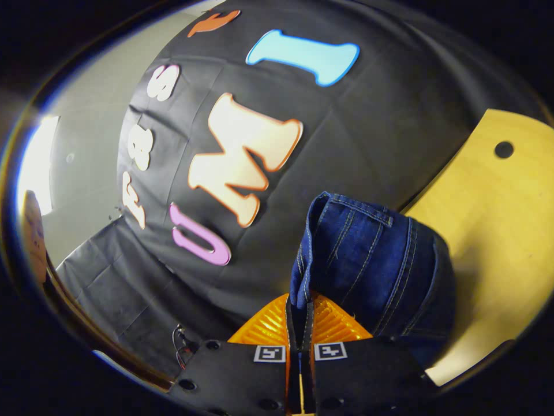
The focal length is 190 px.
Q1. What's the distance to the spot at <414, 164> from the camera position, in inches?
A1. Approximately 13.1in.

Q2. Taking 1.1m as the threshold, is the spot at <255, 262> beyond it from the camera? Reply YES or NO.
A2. NO.

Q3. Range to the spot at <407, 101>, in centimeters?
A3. Approximately 27.2cm.

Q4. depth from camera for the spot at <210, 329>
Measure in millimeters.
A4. Approximately 859mm.

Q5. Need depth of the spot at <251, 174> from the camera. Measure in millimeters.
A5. Approximately 498mm.

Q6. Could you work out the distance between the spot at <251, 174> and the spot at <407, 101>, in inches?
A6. Approximately 17.8in.

